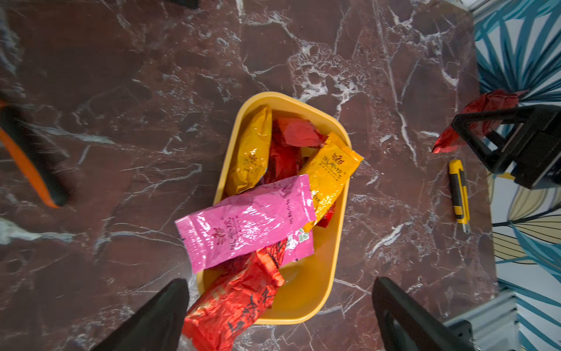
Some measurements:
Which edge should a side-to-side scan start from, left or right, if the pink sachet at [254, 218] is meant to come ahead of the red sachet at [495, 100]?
left
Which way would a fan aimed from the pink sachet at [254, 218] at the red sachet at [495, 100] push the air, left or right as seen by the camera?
right
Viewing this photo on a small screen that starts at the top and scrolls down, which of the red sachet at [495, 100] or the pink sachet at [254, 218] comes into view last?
the pink sachet
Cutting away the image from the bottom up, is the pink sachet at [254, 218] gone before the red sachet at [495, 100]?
yes
